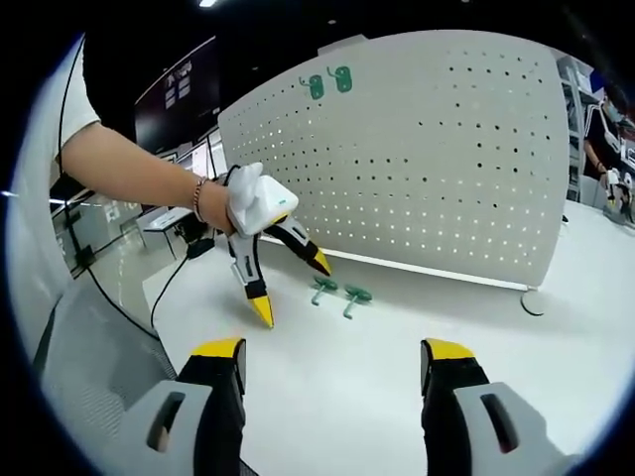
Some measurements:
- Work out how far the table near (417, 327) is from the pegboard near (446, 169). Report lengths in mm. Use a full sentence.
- Between the table near (417, 327) and the pegboard near (446, 169), the distance is 206 mm.
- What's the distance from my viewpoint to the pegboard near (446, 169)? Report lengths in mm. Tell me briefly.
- The scene depth at the pegboard near (446, 169) is 231 mm.
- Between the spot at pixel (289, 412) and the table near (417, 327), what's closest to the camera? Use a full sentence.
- Weighing the spot at pixel (289, 412) against the table near (417, 327) for camera distance, the nearer is the spot at pixel (289, 412).
